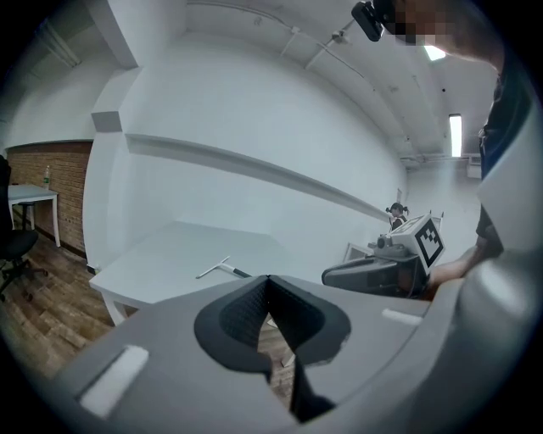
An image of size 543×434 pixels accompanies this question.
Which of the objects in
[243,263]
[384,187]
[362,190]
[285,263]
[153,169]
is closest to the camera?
[243,263]

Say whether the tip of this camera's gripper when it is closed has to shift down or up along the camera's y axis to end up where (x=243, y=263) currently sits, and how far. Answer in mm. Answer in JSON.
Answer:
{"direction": "down", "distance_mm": 208}

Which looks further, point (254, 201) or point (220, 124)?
point (254, 201)

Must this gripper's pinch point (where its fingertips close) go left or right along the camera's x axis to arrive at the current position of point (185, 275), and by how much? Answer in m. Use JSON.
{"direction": "left", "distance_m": 0.343}

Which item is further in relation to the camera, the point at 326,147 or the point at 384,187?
the point at 384,187

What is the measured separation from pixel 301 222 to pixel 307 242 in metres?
0.312

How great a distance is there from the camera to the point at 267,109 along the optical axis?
1122 millimetres

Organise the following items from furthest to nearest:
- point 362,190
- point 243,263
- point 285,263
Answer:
point 362,190, point 285,263, point 243,263

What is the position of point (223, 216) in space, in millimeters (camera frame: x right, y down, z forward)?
(-472, 13, 1274)

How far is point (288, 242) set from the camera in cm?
160.4

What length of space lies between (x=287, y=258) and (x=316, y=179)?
1030 millimetres

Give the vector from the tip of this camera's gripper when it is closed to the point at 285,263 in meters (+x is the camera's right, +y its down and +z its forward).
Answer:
(0.093, 0.253, 0.675)

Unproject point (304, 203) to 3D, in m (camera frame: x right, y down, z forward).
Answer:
(0.438, -0.146, 1.589)

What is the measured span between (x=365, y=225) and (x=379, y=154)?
1524 mm

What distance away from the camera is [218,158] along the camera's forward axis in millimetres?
1164

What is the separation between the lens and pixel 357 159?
1734mm

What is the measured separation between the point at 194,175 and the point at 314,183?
1.394 metres

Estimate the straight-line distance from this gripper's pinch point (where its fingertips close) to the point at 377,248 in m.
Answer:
0.200

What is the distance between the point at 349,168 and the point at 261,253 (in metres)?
1.788

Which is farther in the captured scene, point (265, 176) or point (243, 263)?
point (265, 176)

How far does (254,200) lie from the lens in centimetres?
136.1

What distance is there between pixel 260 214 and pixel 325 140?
1259 millimetres

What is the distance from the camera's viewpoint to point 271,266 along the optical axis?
69.7 centimetres

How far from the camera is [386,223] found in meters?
2.629

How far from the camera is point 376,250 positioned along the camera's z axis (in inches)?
7.38

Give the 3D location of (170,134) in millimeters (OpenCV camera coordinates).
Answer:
(-856, -706, 841)

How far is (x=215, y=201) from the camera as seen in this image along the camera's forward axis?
122.2 cm
